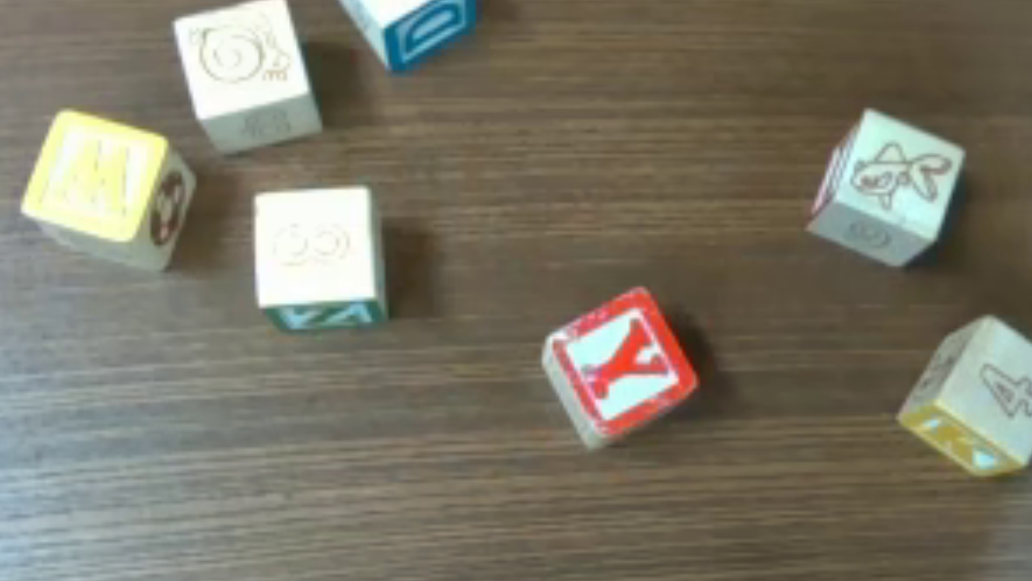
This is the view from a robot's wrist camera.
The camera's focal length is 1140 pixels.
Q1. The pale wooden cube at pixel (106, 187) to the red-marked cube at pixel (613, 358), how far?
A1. 13.7 cm.

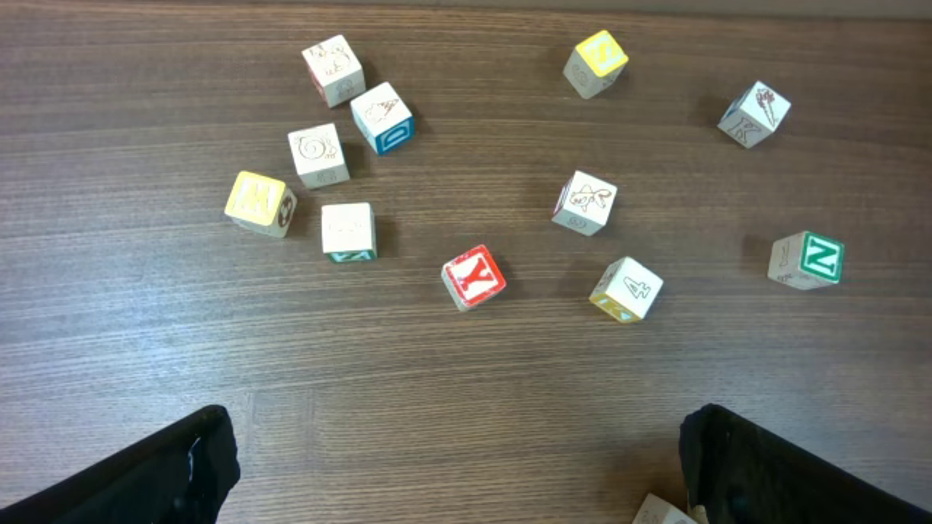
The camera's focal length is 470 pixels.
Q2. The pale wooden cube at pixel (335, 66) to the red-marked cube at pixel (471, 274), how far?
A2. 16.7 cm.

